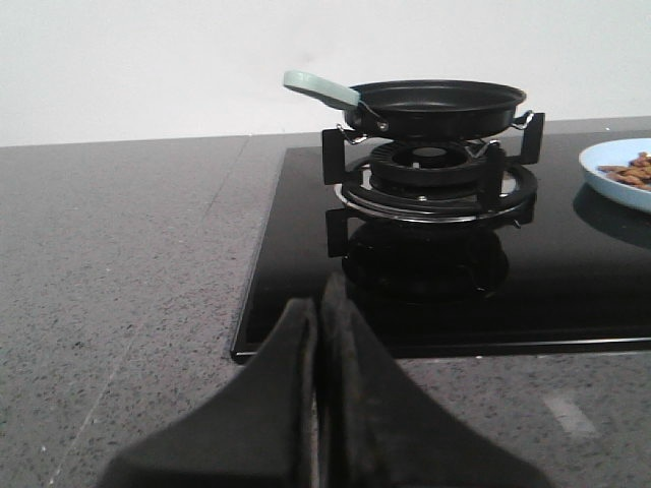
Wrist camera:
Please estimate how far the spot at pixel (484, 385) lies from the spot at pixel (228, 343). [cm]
13 centimeters
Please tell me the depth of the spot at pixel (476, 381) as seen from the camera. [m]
0.24 meters
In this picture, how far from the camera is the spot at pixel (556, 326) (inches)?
11 inches
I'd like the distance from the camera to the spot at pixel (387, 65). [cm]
69 centimeters
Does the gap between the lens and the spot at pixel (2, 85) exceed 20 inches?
yes
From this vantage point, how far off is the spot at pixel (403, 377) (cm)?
8 centimeters
